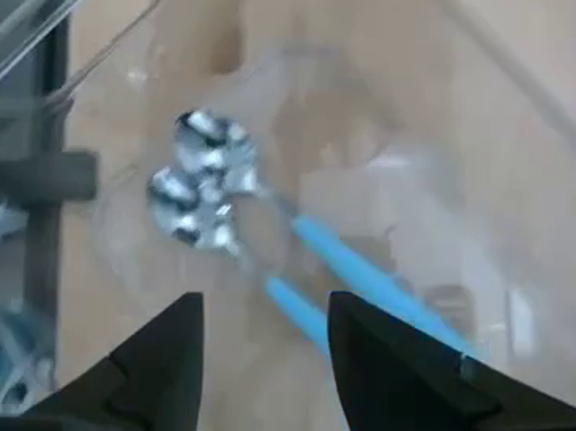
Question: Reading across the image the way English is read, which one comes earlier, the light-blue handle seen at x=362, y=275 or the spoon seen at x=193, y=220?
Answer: the spoon

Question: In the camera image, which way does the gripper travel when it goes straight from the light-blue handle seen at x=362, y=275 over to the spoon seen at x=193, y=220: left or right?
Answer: left

